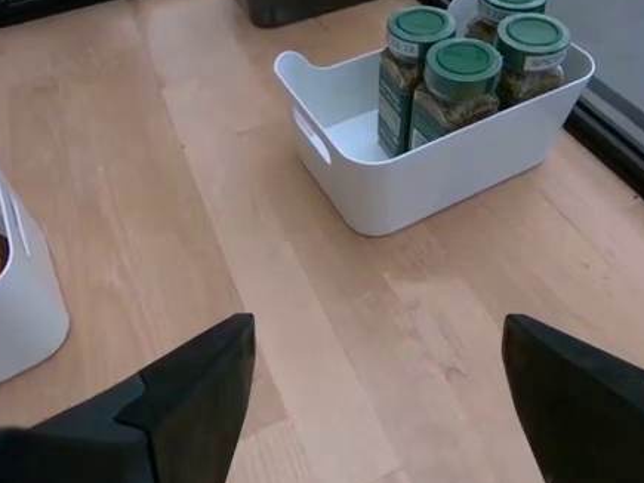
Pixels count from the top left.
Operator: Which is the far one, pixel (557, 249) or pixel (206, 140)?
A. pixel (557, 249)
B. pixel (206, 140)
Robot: B. pixel (206, 140)
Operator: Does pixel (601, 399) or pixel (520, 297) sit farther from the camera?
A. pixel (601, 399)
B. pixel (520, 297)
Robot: B. pixel (520, 297)
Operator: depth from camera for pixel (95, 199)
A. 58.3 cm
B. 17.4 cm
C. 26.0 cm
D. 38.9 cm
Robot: D. 38.9 cm
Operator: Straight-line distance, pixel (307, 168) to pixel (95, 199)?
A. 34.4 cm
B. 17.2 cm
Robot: B. 17.2 cm
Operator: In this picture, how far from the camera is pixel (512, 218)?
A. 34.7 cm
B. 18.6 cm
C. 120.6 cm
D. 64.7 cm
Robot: A. 34.7 cm
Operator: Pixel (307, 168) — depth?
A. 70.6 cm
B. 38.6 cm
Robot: B. 38.6 cm
